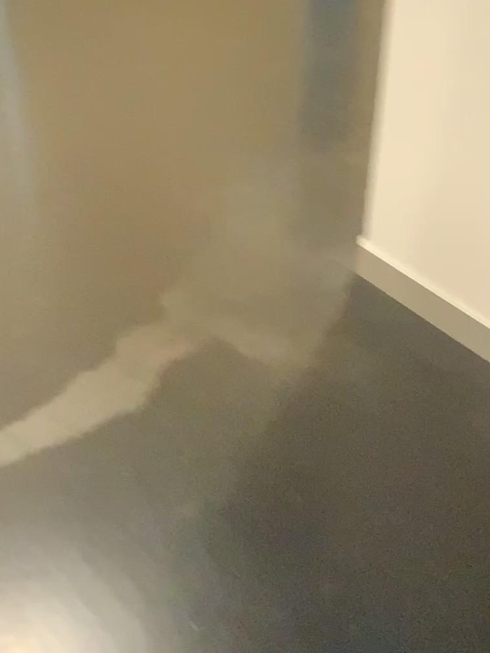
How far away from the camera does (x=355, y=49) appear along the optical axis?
3.57 m

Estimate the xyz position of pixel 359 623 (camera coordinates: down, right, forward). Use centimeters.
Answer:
(47, 18, 162)

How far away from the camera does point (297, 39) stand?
3701 millimetres

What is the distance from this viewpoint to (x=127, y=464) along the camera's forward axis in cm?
192

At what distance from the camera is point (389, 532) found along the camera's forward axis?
5.85 feet

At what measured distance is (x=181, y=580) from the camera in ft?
5.53

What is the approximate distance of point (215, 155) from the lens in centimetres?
297

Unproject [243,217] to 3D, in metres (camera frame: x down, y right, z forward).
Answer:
(-0.28, 0.00, 2.67)

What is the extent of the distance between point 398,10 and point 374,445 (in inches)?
33.9

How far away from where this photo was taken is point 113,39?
3700 millimetres

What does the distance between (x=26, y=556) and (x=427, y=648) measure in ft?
2.22

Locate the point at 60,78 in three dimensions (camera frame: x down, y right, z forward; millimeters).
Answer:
(-822, -611, 3413)

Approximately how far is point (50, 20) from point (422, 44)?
219cm

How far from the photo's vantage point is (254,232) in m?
2.61

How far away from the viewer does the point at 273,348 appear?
2214mm
